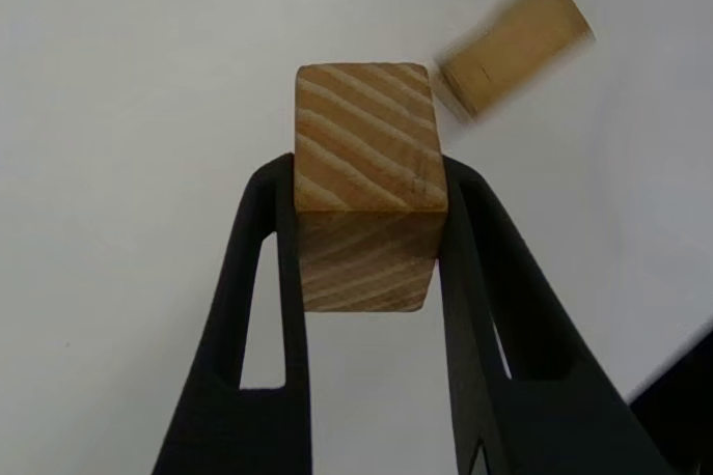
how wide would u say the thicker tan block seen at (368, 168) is Maybe 25 mm.
